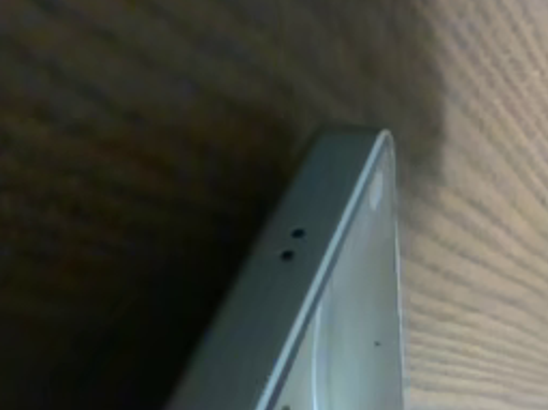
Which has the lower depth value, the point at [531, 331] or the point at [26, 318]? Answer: The point at [26, 318].
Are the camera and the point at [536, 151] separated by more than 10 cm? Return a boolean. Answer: True
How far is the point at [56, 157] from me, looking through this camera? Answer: 6.7 cm.
